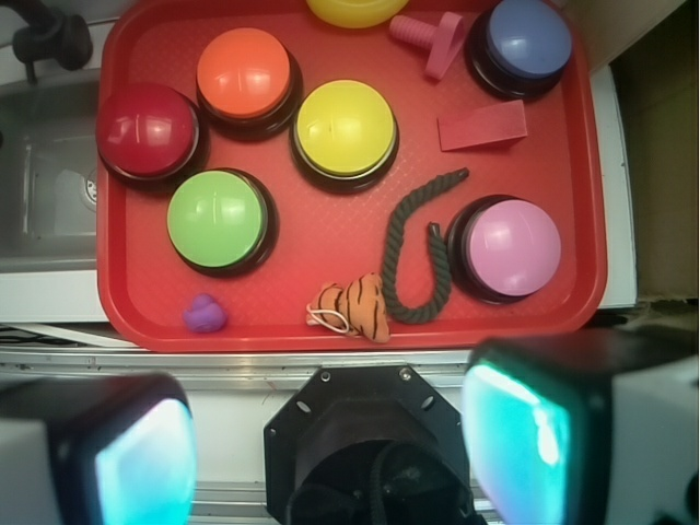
What depth does the camera see the wedge at (482, 127) at, in cm? Tell me briefly.
28.4 centimeters or so.
what depth is the surface at (26, 131) at
Measure in cm. Tell me briefly.
Approximately 30.6 centimeters.
From this vantage point, how far off is the surface at (112, 208), in cm? Tell me briefly.
29.0 centimeters or so.
How far does the camera sit from the surface at (322, 411), in cm? Tell me briefly.
About 26.6 centimeters from the camera.
Can you tell how far the surface at (280, 455) is from the camera, in cm? Answer in a sentence.
Its depth is about 26.7 centimeters.
Tell me the distance from the viewpoint to the surface at (178, 305). Measure in cm. Tell me briefly.
29.4 centimeters from the camera.
What's the distance from my viewpoint to the surface at (188, 172), in cm? Tell me briefly.
About 28.9 centimeters.
